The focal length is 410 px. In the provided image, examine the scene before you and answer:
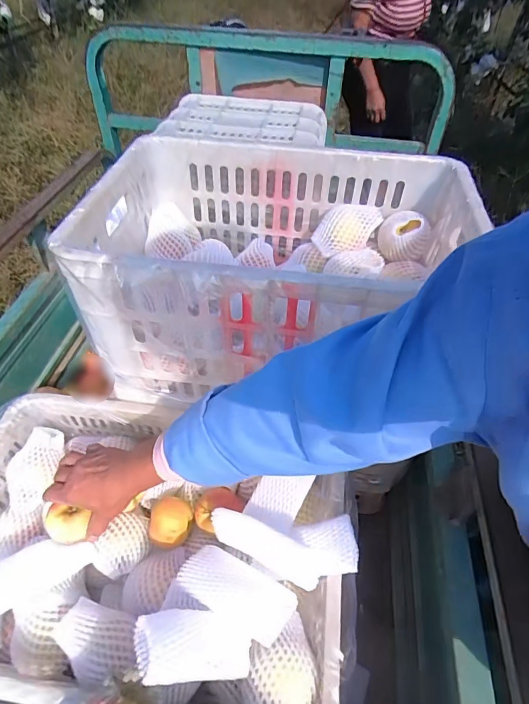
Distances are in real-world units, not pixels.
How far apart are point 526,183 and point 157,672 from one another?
7.057 feet

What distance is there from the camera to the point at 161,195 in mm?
723

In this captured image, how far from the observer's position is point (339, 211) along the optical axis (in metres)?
0.676

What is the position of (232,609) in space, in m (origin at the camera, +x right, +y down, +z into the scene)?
(-0.035, 0.282, 0.448)

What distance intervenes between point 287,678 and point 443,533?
0.289m

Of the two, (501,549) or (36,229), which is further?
(36,229)

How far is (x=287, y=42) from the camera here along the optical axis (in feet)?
2.651

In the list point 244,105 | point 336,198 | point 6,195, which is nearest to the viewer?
point 336,198

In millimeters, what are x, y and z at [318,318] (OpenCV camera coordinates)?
(64, -39, 484)

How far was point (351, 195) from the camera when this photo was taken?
714 mm

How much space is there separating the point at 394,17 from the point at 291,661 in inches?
84.71

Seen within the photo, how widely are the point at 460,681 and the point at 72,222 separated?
0.689m

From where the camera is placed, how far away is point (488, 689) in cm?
44.8

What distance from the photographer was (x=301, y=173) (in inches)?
26.79

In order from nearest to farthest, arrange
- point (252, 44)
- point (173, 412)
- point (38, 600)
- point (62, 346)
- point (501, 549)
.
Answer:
point (501, 549) < point (38, 600) < point (173, 412) < point (252, 44) < point (62, 346)

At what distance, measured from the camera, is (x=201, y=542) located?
58.9 cm

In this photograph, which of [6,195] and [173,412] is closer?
[173,412]

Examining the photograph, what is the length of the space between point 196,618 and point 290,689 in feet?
0.395

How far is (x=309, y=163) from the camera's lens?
664mm

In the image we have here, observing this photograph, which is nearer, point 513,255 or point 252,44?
point 513,255

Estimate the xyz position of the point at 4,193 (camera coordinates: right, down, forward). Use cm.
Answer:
(-123.0, -74.8, 194.3)

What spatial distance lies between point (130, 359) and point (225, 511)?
251mm

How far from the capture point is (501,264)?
0.214 m
